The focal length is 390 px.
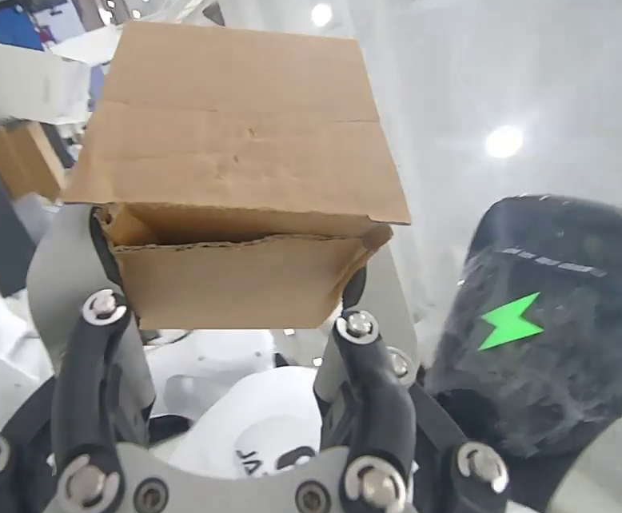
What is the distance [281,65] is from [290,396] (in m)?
0.297

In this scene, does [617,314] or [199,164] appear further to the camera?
[617,314]

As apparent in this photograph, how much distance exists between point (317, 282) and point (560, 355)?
0.262m

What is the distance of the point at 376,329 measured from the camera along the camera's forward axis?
0.310 ft

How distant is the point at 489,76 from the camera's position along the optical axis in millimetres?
5794

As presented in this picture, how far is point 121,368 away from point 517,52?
21.660ft

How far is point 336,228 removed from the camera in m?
0.099

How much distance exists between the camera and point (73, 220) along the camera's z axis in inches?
3.57

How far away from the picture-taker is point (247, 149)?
3.83 inches

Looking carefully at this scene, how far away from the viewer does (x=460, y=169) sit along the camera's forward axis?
676.0cm

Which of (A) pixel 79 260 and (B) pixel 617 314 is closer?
(A) pixel 79 260

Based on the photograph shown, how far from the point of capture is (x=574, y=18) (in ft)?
15.589

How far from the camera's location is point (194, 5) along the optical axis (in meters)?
8.169

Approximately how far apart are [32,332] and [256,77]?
532 millimetres

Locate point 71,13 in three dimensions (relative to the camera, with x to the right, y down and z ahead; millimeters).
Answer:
(-4234, -4407, 5819)

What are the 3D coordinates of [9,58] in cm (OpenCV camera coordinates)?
(-83.2, -55.6, 87.7)

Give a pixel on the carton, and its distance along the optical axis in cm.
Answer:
[238, 156], 9.5 cm

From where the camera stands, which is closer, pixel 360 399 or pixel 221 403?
pixel 360 399
